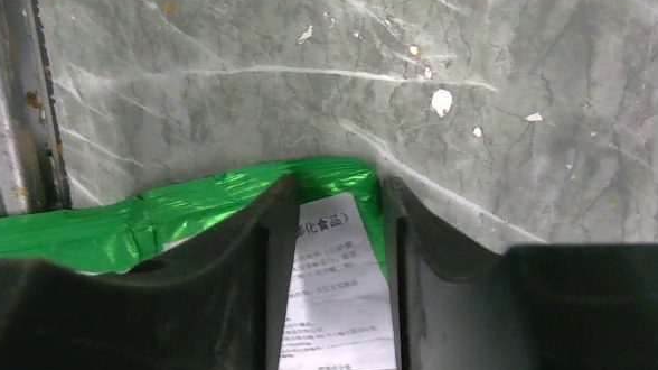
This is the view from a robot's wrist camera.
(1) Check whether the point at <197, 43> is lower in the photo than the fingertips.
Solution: no
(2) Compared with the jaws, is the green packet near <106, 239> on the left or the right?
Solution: left
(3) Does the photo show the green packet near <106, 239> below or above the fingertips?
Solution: below
